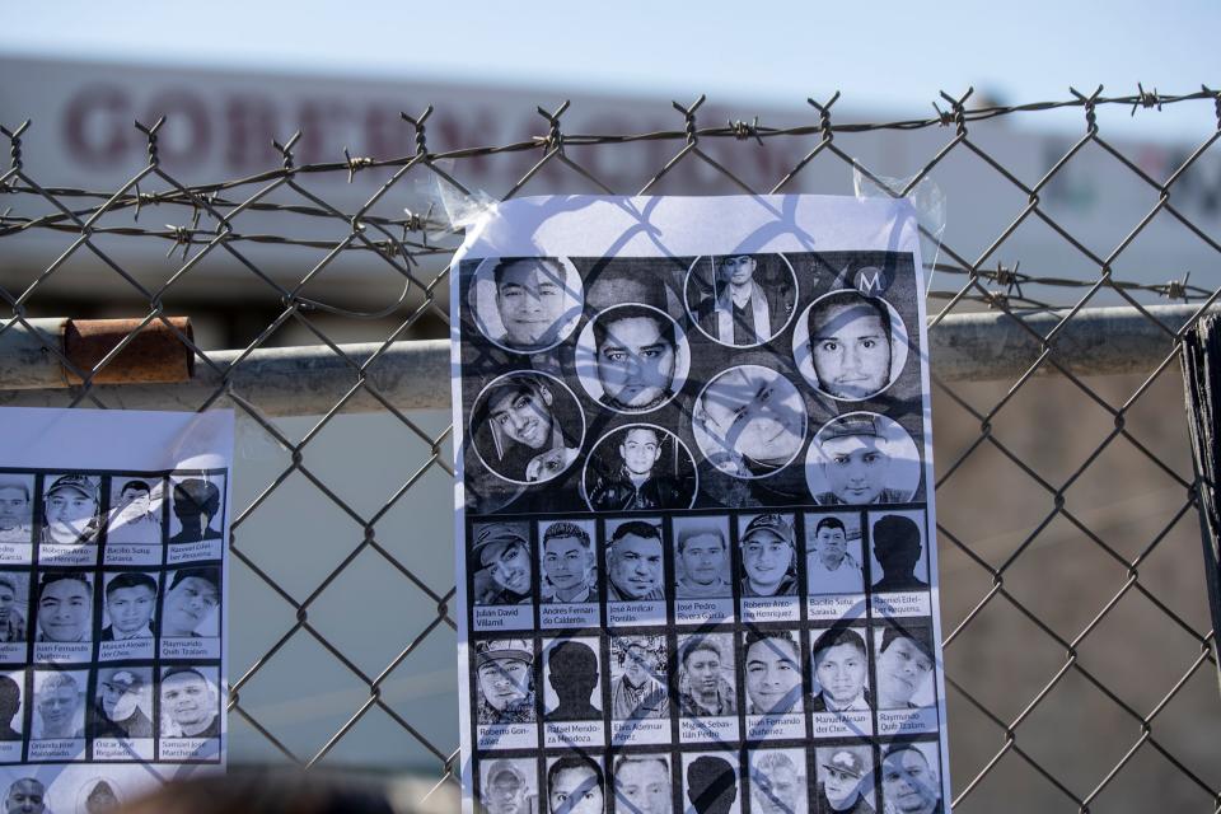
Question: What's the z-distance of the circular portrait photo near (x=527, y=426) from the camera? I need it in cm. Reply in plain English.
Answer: The circular portrait photo near (x=527, y=426) has a depth from the camera of 107.9 cm.

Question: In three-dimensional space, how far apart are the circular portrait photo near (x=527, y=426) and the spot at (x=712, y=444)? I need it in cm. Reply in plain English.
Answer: The distance from the circular portrait photo near (x=527, y=426) to the spot at (x=712, y=444) is 11.1 cm.

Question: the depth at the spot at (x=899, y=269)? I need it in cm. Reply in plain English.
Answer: The range from the camera to the spot at (x=899, y=269) is 111.6 cm.

